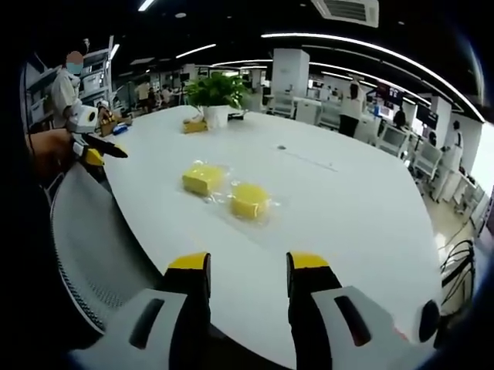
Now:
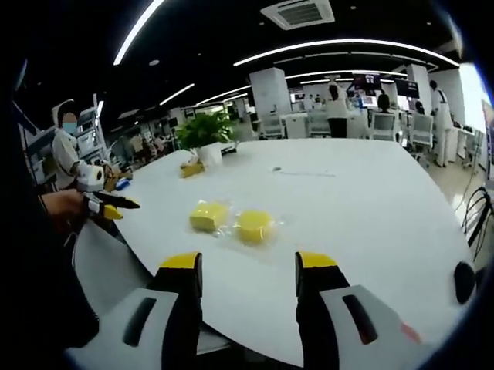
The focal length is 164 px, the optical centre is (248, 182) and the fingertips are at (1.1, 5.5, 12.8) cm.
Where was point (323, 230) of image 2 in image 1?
[316, 222]
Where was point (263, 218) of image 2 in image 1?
[260, 195]
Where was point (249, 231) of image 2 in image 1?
[243, 205]
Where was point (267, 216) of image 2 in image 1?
[264, 192]
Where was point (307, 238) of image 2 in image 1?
[299, 226]
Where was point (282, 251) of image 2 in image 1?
[274, 234]
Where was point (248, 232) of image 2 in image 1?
[242, 206]
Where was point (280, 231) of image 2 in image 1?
[274, 212]
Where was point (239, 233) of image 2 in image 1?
[232, 205]
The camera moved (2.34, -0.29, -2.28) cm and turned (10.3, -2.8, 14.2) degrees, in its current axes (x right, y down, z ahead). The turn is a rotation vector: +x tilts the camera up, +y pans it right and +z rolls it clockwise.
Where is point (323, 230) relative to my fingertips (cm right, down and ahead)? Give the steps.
Match in image 1: (316, 222)
Lens distortion: noticeable, but triangulation still works here
Corrected for the turn = (316, 222) rotated by (-10.3, 2.8, -14.2) degrees = (342, 235)
Disparity in x = 342 - 323 = 19 px
Pixels from centre = 342 - 248 = 94 px
Depth = (focal length * move right - pixels from centre * move ahead) / disparity = (164 * 2.34 - 94 * (-2.28)) / 19 = (383.76 - (-214.32)) / 19 = 598.08 / 19 = 31.5 cm
Right of the camera ~ 16.0 cm
Down from the camera ~ 10.3 cm
Offset = (right, down, depth) - fingertips = (16.0, 10.3, 31.5) - (1.1, 5.5, 12.8) = (14.9, 4.8, 18.7) cm
Between the fingers? no
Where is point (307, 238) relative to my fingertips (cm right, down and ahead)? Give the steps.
Match in image 1: (299, 226)
Lens distortion: too large to triangulate
Depth ~ 31.3 cm
Right of the camera ~ 12.4 cm
Down from the camera ~ 11.9 cm
Offset = (right, down, depth) - fingertips = (12.4, 11.9, 31.3) - (1.1, 5.5, 12.8) = (11.3, 6.4, 18.5) cm
Between the fingers? no
